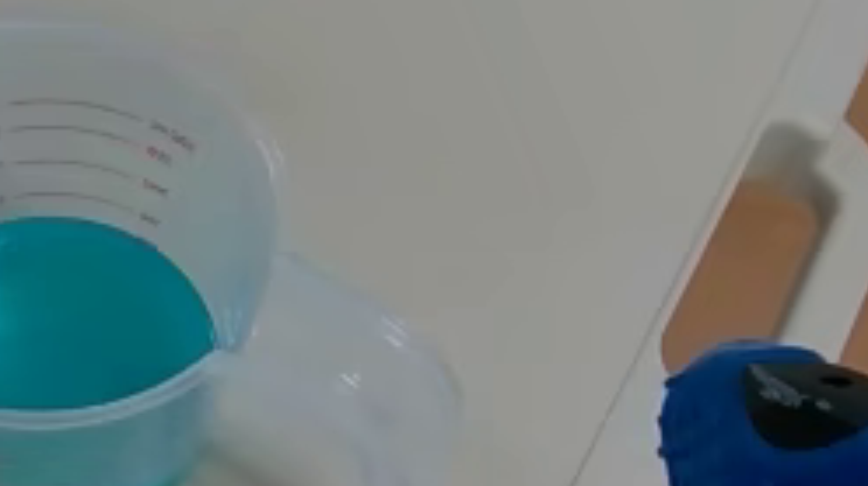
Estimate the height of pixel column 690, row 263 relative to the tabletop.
It's 0.000 metres up.
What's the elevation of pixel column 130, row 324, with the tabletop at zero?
It's 0.020 metres up.
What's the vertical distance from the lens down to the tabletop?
The camera is at 0.297 metres.
